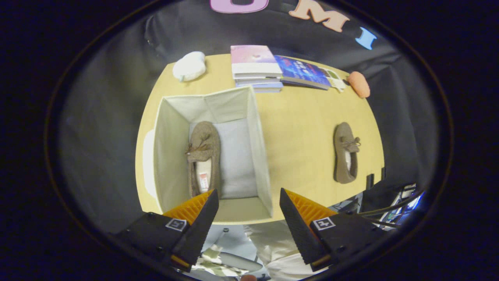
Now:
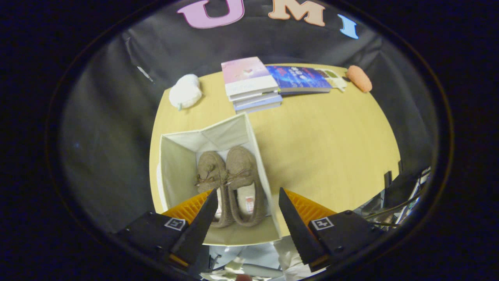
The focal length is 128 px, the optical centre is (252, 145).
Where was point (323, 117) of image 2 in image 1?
[317, 110]
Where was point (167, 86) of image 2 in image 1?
[171, 60]
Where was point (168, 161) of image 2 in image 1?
[163, 125]
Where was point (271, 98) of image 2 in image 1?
[273, 83]
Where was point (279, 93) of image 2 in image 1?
[281, 80]
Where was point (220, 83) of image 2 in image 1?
[226, 63]
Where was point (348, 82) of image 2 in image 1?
[347, 85]
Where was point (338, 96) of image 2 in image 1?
[335, 96]
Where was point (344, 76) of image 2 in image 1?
[344, 79]
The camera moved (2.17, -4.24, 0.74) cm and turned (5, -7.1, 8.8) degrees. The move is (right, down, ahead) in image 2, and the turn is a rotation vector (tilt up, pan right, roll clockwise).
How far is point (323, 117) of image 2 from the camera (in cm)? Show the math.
Same point in image 1: (317, 110)
Lens distortion: too large to triangulate
Depth ≈ 40.6 cm
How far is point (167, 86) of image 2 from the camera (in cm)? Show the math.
Same point in image 1: (171, 60)
Lens distortion: too large to triangulate
Depth ≈ 63.5 cm
